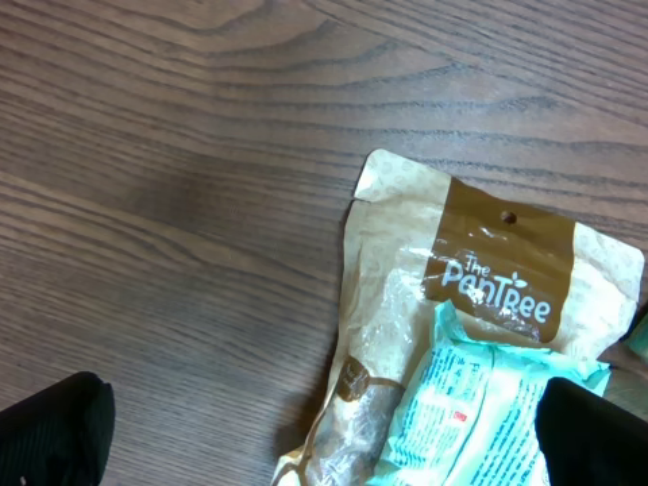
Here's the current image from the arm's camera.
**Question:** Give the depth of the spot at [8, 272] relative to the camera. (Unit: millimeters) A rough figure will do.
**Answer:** 235 mm

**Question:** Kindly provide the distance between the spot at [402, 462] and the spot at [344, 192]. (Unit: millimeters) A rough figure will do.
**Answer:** 134 mm

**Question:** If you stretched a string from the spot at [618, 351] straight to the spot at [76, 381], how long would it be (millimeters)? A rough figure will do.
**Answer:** 268 mm

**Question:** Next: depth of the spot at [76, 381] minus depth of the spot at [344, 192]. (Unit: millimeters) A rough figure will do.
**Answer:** -140 mm

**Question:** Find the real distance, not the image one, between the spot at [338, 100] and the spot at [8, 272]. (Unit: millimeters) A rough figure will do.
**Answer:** 200 mm

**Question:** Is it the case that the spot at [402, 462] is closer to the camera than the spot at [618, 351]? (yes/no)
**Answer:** yes

